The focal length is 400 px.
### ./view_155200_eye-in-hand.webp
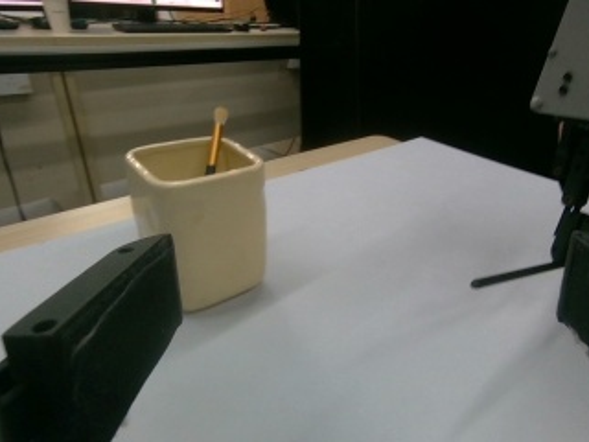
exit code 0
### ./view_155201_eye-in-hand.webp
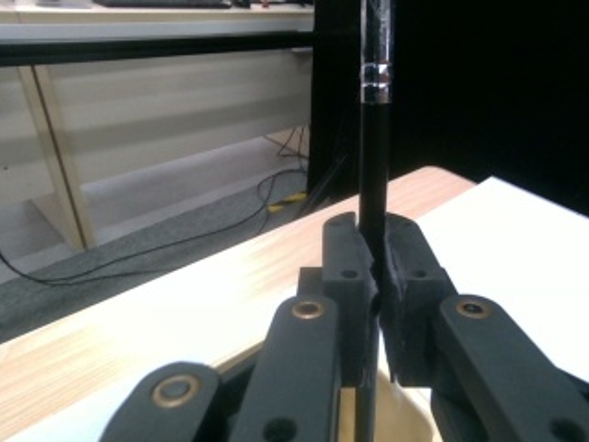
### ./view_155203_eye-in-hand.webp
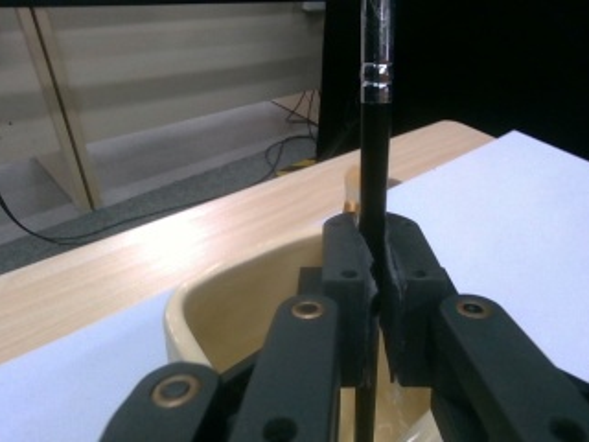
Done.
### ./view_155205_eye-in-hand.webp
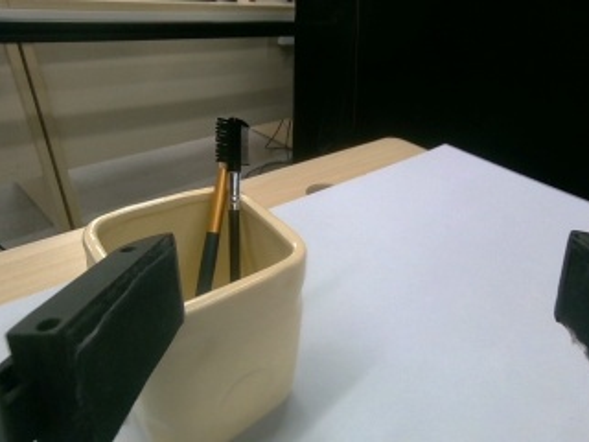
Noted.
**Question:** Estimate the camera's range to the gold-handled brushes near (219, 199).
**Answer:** 8.7 inches

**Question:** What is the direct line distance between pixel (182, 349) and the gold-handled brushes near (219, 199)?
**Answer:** 3.5 inches

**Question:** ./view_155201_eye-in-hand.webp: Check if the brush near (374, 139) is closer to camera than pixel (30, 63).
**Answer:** yes

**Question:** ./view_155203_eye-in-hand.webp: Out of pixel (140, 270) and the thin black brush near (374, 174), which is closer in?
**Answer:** the thin black brush near (374, 174)

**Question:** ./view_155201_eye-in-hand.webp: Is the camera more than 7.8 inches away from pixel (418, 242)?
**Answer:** no

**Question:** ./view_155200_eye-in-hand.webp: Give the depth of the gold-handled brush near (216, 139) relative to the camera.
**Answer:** 13.0 inches

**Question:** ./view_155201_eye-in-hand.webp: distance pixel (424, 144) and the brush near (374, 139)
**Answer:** 49.6 inches

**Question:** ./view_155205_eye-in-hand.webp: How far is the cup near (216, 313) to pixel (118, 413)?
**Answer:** 3.5 inches

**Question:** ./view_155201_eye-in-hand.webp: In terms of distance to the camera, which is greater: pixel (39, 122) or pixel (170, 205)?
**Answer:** pixel (170, 205)

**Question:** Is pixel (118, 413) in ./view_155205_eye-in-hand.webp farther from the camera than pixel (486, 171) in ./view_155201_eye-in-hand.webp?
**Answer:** no

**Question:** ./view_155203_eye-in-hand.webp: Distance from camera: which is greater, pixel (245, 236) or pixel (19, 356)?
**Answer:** pixel (245, 236)

